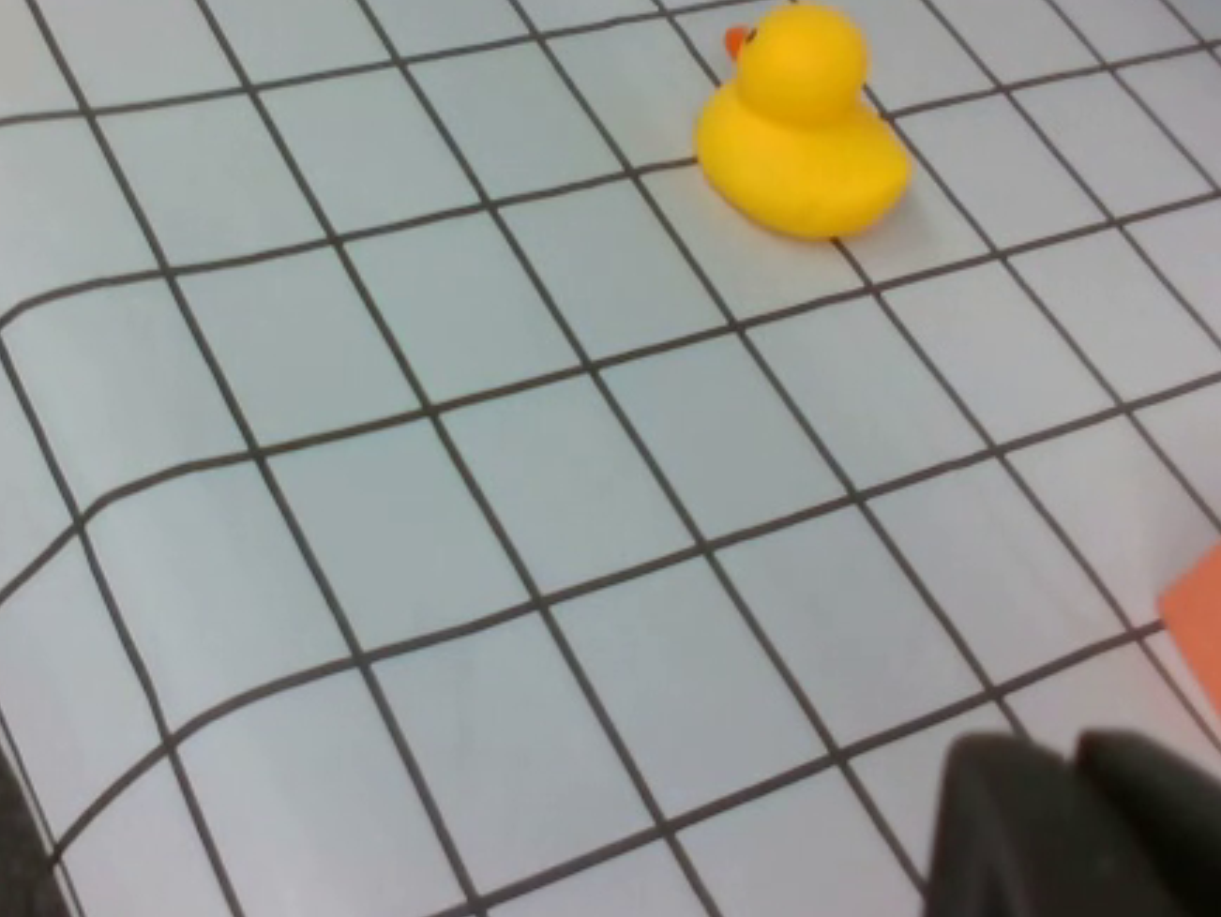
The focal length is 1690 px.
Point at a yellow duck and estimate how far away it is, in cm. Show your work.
Location: (791, 142)
Opposite edges: (754, 29), (834, 237)
Apparent size = √((834 − 754)² + (237 − 29)²) = 223 px
Physical size ≈ 5.2 cm
Depth = focal length × physical size / apparent size = 1690 × 5.2 / 223 = 39.4 cm
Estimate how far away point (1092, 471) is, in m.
0.381
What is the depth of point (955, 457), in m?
0.375
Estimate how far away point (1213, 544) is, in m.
0.375
